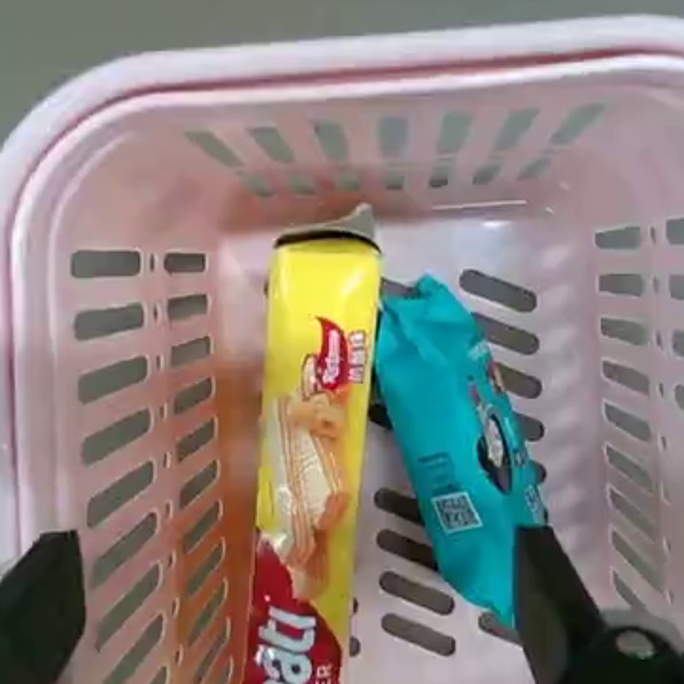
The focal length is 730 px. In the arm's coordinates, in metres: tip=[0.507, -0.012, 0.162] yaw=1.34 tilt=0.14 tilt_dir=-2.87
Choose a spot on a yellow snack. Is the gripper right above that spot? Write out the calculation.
Yellow snack: at (307, 473)
Spot straight below the gripper: (330, 462)
Error right in the image ≈ -0.007 m
Error up in the image ≈ -0.004 m
Image right, in the arm's axes = (cos(yaw), sin(yaw)) = (cos(1.34), sin(1.34)) = (0.229, 0.973)
Image up, in the arm's axes = (-sin(yaw), cos(yaw)) = (-0.973, 0.229)
Move = error right · image right + error up · image up = -0.007 · (0.229, 0.973) + (-0.004) · (-0.973, 0.229) = (0.002, -0.008) m
Goal = tip + move = (0.507, -0.012) + (0.002, -0.008) = (0.509, -0.020) m
Distance to move = √(0.002² + (-0.008)²) = 0.008 m
Lined up (within 0.02 m)? 0.008 < 0.02, so yes
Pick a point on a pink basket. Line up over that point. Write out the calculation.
Pink basket: at (405, 48)
Spot straight below the gripper: (330, 462)
Error right in the image ≈ 0.022 m
Error up in the image ≈ 0.104 m
Image right, in the arm's axes = (cos(yaw), sin(yaw)) = (cos(1.34), sin(1.34)) = (0.229, 0.973)
Image up, in the arm's axes = (-sin(yaw), cos(yaw)) = (-0.973, 0.229)
Move = error right · image right + error up · image up = 0.022 · (0.229, 0.973) + 0.104 · (-0.973, 0.229) = (-0.096, 0.045) m
Goal = tip + move = (0.507, -0.012) + (-0.096, 0.045) = (0.411, 0.033) m
Distance to move = √((-0.096)² + 0.045²) = 0.106 m
Already lined up (within 0.02 m)? 0.106 ≥ 0.02, so no
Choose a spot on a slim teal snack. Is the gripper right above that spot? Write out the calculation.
Slim teal snack: at (467, 452)
Spot straight below the gripper: (330, 462)
Error right in the image ≈ 0.045 m
Error up in the image ≈ -0.008 m
Image right, in the arm's axes = (cos(yaw), sin(yaw)) = (cos(1.34), sin(1.34)) = (0.229, 0.973)
Image up, in the arm's axes = (-sin(yaw), cos(yaw)) = (-0.973, 0.229)
Move = error right · image right + error up · image up = 0.045 · (0.229, 0.973) + (-0.008) · (-0.973, 0.229) = (0.018, 0.042) m
Goal = tip + move = (0.507, -0.012) + (0.018, 0.042) = (0.525, 0.030) m
Distance to move = √(0.018² + 0.042²) = 0.046 m
Lined up (within 0.02 m)? 0.046 ≥ 0.02, so no
